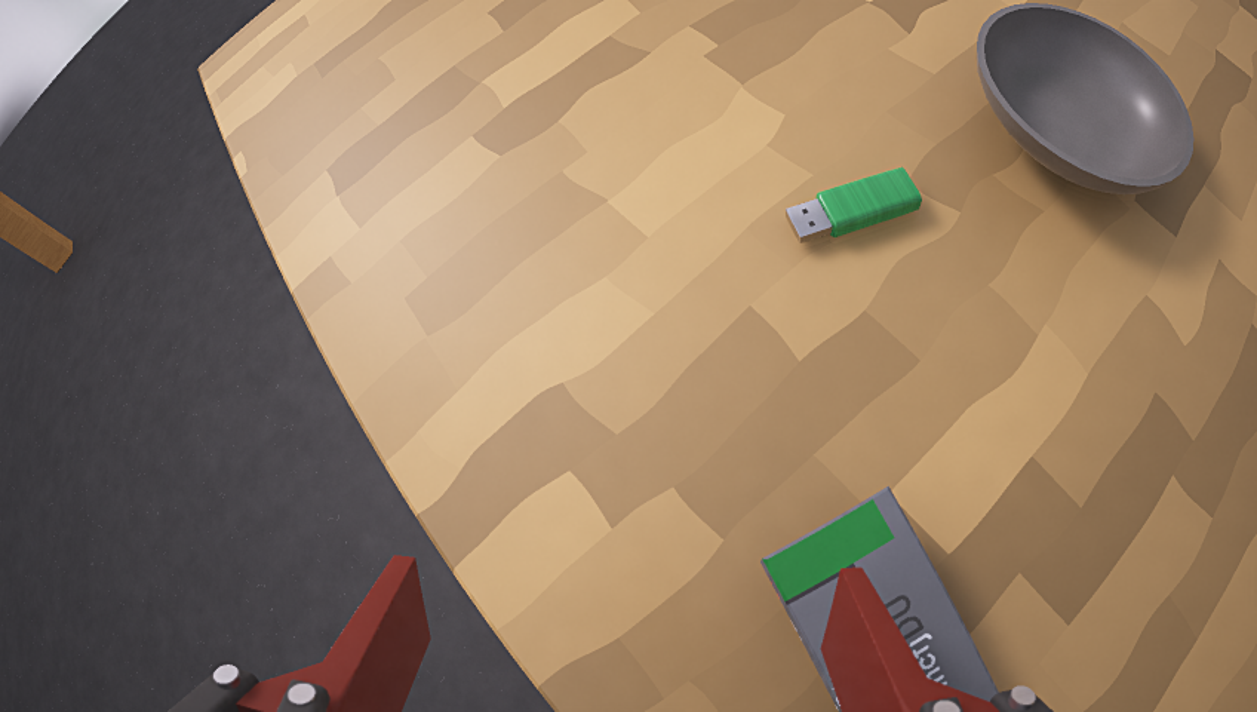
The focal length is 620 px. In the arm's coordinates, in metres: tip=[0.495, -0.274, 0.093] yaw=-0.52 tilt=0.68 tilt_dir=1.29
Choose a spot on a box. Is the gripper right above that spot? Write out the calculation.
Box: pixel (894, 577)
Where the gripper would land if it went straight down: (658, 607)
Offset right in the picture ≈ 0.061 m
Offset up in the picture ≈ 0.006 m
Picture right, in the arm's axes = (cos(yaw), sin(yaw)) = (cos(-0.52), sin(-0.52)) = (0.868, -0.497)
Picture up, in the arm's axes = (-sin(yaw), cos(yaw)) = (0.497, 0.868)
Move = offset right × picture right + offset up × picture up = 0.061 × (0.868, -0.497) + 0.006 × (0.497, 0.868) = (0.056, -0.025) m
New position = tip + move = (0.495, -0.274) + (0.056, -0.025) = (0.551, -0.299) m
Length of the move = √(0.056² + (-0.025)²) = 0.061 m
Lined up (within 0.02 m)? 0.061 ≥ 0.02, so no
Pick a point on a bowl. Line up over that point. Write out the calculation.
Bowl: pixel (1084, 98)
Where the gripper would land if it went straight down: (658, 607)
Offset right in the picture ≈ 0.181 m
Offset up in the picture ≈ 0.181 m
Picture right, in the arm's axes = (cos(yaw), sin(yaw)) = (cos(-0.52), sin(-0.52)) = (0.868, -0.497)
Picture up, in the arm's axes = (-sin(yaw), cos(yaw)) = (0.497, 0.868)
Move = offset right × picture right + offset up × picture up = 0.181 × (0.868, -0.497) + 0.181 × (0.497, 0.868) = (0.247, 0.067) m
New position = tip + move = (0.495, -0.274) + (0.247, 0.067) = (0.742, -0.207) m
Length of the move = √(0.247² + 0.067²) = 0.256 m
Lined up already (within 0.02 m)? 0.256 ≥ 0.02, so no
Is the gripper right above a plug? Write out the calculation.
Plug: pixel (856, 205)
Where the gripper would land if it went straight down: (658, 607)
Offset right in the picture ≈ 0.066 m
Offset up in the picture ≈ 0.122 m
Picture right, in the arm's axes = (cos(yaw), sin(yaw)) = (cos(-0.52), sin(-0.52)) = (0.868, -0.497)
Picture up, in the arm's axes = (-sin(yaw), cos(yaw)) = (0.497, 0.868)
Move = offset right × picture right + offset up × picture up = 0.066 × (0.868, -0.497) + 0.122 × (0.497, 0.868) = (0.118, 0.073) m
New position = tip + move = (0.495, -0.274) + (0.118, 0.073) = (0.613, -0.201) m
Length of the move = √(0.118² + 0.073²) = 0.139 m
Lined up (within 0.02 m)? 0.139 ≥ 0.02, so no
